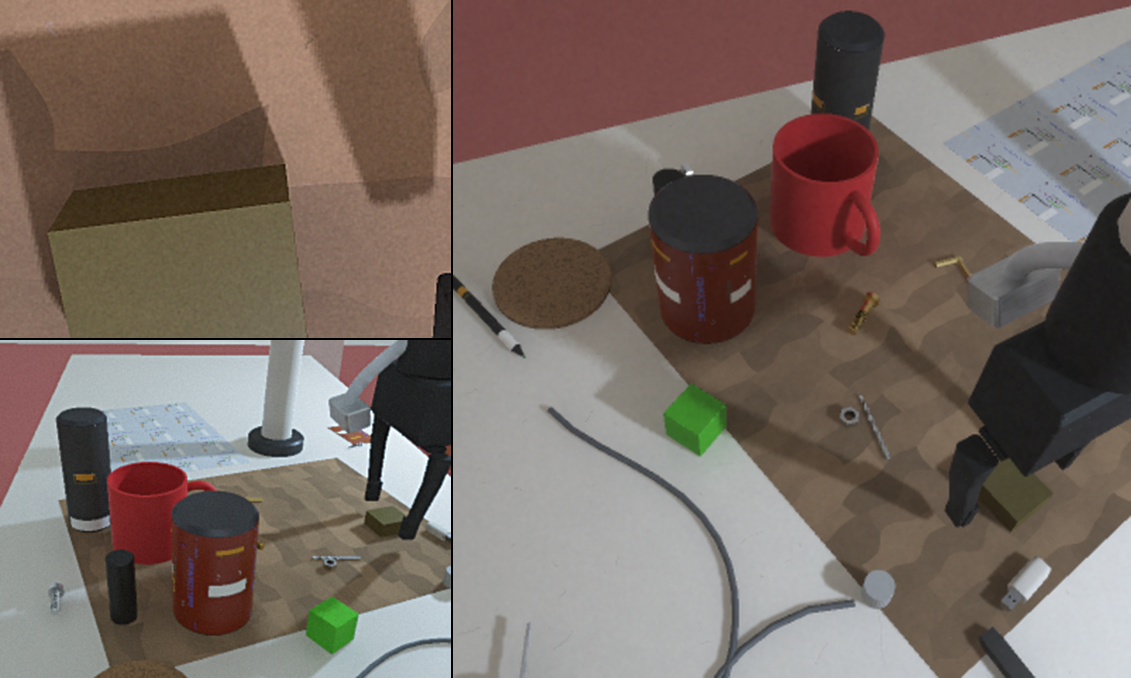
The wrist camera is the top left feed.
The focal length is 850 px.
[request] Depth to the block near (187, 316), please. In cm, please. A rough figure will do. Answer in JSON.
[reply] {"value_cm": 13}
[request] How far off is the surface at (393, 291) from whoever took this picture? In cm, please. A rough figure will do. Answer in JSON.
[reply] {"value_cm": 14}
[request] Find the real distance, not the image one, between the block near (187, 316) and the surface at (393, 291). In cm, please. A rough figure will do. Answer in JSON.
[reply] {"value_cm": 4}
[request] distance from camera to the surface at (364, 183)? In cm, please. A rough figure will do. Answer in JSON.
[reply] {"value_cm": 14}
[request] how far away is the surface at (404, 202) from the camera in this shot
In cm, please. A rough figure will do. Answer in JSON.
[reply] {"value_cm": 14}
